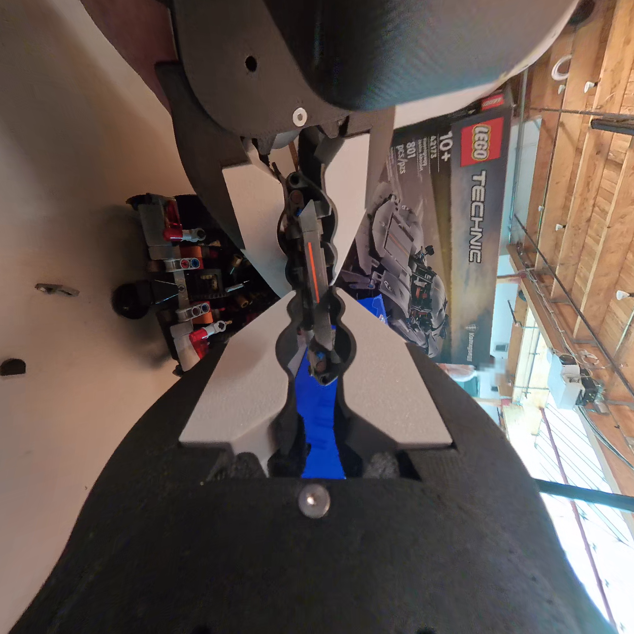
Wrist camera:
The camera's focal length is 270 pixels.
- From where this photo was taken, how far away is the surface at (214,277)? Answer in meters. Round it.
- Roughly 0.21 m.
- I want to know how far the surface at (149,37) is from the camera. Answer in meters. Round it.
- Roughly 0.10 m.
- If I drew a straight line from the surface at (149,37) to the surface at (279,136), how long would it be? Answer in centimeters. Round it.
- Roughly 5 cm.
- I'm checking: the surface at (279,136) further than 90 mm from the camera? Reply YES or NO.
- YES.
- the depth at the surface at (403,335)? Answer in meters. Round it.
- Roughly 0.50 m.
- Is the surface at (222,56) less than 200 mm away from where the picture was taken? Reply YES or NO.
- YES.
